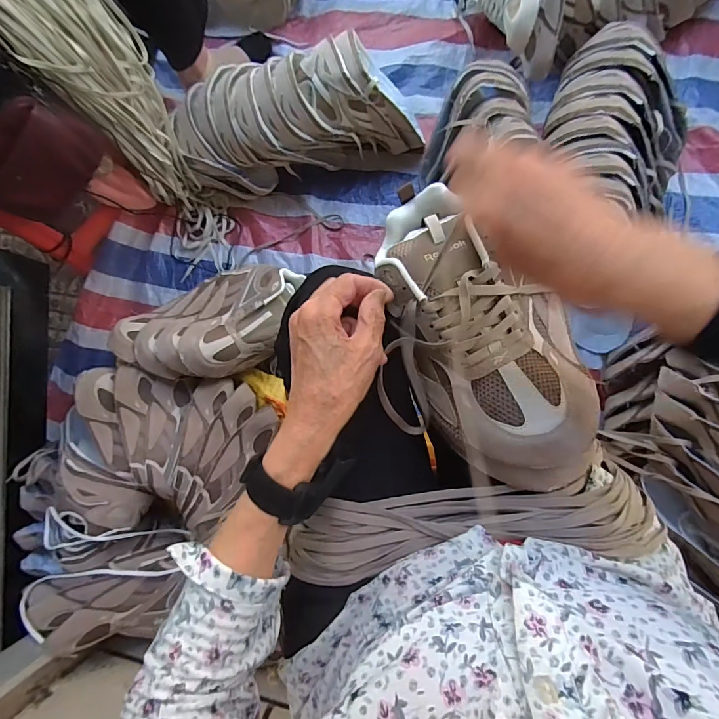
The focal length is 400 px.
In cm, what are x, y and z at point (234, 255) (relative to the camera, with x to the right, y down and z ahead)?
(-27.5, -22.8, 88.6)

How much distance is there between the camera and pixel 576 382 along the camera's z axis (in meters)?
0.326

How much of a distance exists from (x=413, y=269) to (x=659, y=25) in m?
0.838

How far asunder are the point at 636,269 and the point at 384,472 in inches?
10.52

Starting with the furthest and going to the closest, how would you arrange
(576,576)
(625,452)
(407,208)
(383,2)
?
1. (383,2)
2. (625,452)
3. (407,208)
4. (576,576)

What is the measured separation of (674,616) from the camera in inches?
9.57

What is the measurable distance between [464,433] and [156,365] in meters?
0.584

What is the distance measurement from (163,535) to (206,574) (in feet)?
1.969

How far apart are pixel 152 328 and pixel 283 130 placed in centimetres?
43.4

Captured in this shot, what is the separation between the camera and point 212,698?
26.1 cm

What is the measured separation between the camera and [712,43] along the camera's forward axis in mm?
817

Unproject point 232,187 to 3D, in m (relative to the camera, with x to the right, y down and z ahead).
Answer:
(-0.267, -0.363, 0.849)

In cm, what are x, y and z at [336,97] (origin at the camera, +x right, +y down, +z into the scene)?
(-4.0, -46.3, 71.2)

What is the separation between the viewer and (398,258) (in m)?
0.349

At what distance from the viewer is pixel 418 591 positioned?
1.018 ft

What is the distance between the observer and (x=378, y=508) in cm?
35.6

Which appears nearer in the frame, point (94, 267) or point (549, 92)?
point (549, 92)

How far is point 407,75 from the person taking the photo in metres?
0.872

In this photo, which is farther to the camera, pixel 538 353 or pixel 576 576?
pixel 538 353

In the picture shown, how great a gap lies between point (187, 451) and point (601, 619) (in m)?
0.631

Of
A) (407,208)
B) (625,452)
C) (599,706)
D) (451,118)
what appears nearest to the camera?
(599,706)

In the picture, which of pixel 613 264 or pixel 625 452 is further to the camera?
pixel 625 452

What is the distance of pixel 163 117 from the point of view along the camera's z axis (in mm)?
737
